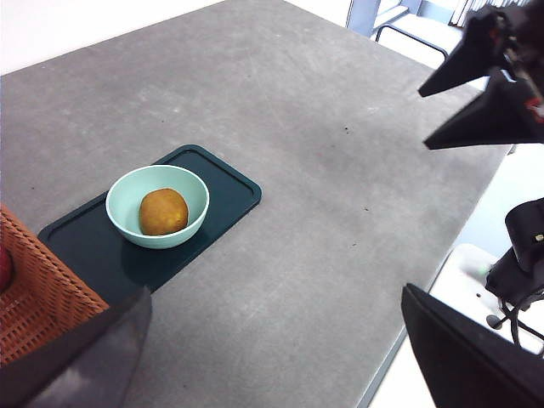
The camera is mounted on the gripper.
Q: To pass between the fruit at pixel x=163, y=208 and the red apple without going around either, which side of the fruit at pixel x=163, y=208 should the fingers skim past, left or right? Return JSON.
A: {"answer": "left"}
Q: Mirror this picture across its horizontal midline: is the fruit at pixel x=163, y=208 now right or left of centre? Return JSON.
A: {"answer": "left"}
Q: Suppose a half-photo thumbnail must include the teal bowl at pixel x=125, y=195. Which half, right or left, should it show? Return JSON.
A: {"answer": "left"}
